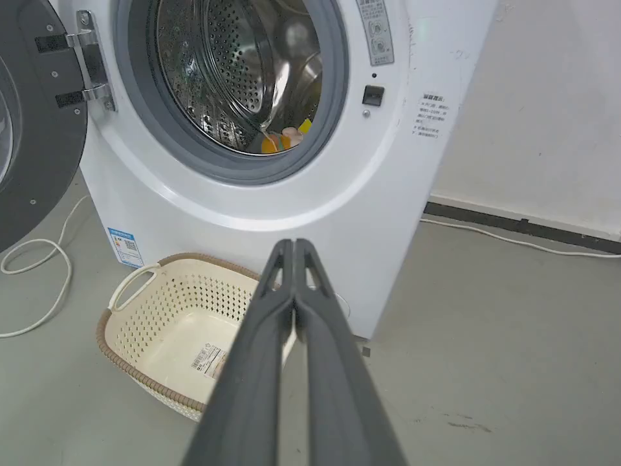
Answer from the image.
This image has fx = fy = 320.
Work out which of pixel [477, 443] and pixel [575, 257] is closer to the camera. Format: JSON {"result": "pixel [477, 443]"}
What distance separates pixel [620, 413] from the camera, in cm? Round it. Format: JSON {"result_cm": 60}
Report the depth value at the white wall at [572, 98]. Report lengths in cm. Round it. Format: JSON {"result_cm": 76}
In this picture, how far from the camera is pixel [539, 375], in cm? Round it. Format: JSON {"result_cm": 65}
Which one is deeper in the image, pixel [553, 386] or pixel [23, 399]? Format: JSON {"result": "pixel [553, 386]"}
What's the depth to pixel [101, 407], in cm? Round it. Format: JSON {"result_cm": 51}
